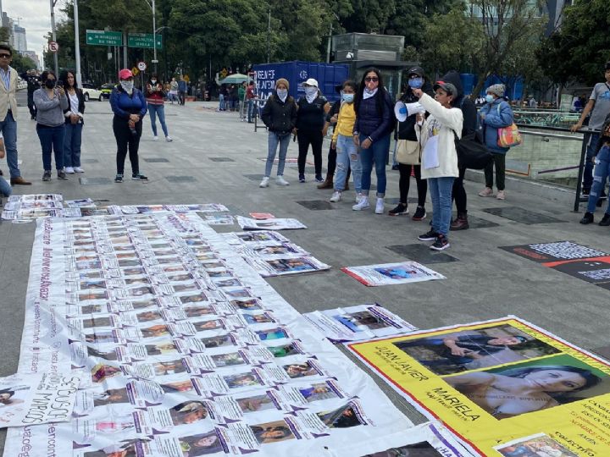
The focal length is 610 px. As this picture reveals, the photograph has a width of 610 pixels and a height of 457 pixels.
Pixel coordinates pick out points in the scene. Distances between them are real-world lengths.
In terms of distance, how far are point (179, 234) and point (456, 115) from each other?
119 inches

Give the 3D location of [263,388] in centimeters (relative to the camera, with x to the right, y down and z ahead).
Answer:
(-21, 82, 315)

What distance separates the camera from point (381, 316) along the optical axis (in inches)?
166

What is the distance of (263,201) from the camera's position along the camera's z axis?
27.4ft

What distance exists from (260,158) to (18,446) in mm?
10622

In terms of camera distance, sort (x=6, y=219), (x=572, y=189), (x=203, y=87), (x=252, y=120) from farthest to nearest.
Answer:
1. (x=203, y=87)
2. (x=252, y=120)
3. (x=572, y=189)
4. (x=6, y=219)

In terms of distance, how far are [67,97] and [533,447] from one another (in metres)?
8.87

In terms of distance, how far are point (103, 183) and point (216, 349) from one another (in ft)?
21.3

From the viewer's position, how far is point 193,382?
322 cm

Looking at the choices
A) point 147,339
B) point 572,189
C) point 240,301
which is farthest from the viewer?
point 572,189

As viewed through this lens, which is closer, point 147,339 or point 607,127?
point 147,339

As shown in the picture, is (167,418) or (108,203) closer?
(167,418)

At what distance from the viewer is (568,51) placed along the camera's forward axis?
28580mm

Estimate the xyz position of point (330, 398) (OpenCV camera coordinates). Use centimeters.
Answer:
(13, 85, 306)

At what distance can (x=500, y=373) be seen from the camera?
11.1ft

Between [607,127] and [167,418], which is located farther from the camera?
[607,127]

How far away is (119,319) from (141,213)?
3.43m

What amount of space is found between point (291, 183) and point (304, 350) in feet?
21.3

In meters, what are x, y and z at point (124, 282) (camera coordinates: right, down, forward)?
(-1.40, 0.42, 4.83)

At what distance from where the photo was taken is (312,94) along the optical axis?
9609mm

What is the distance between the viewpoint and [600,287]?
504 centimetres

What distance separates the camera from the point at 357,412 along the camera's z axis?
2926mm

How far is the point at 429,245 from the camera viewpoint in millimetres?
6275
